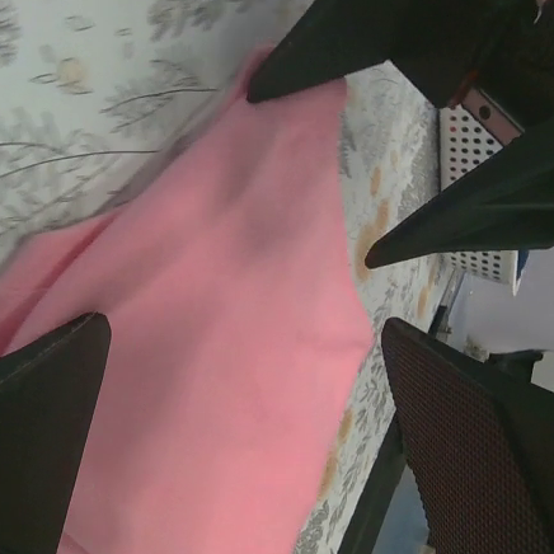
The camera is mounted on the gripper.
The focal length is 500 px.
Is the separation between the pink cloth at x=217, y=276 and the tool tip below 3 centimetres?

no

